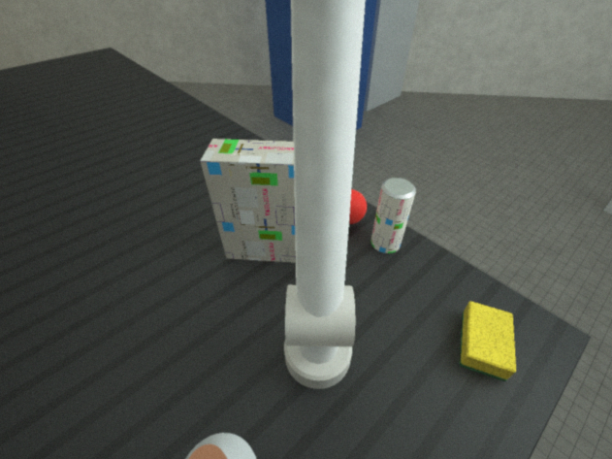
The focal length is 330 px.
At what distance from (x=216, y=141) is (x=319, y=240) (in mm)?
268

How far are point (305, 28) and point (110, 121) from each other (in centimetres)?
96.6

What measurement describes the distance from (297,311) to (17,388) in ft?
1.30

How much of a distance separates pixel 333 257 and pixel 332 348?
0.14 m

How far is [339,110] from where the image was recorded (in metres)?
0.25

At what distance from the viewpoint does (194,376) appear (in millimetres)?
439

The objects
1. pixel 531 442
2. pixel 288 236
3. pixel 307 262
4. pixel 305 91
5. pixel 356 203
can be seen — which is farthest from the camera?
pixel 356 203

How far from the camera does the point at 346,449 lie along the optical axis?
37.9 cm

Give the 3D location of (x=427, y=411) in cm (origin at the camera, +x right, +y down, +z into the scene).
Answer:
(15.0, 22.6, 40.7)

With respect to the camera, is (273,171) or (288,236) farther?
(288,236)

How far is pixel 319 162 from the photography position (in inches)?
10.45

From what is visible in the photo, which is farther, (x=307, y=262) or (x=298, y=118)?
(x=307, y=262)

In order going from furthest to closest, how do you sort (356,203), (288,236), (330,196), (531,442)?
(356,203) > (288,236) > (531,442) > (330,196)

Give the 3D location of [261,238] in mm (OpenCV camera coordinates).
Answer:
(-74, 15, 541)

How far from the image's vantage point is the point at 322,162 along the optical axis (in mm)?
265

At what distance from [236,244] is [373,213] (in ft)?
0.95

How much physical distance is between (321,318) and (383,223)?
0.25m

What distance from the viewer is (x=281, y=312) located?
1.664ft

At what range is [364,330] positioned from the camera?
1.593ft

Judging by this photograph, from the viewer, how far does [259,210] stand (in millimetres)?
498

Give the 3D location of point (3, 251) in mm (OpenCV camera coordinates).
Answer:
(-559, 41, 601)

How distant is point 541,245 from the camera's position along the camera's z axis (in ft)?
5.06
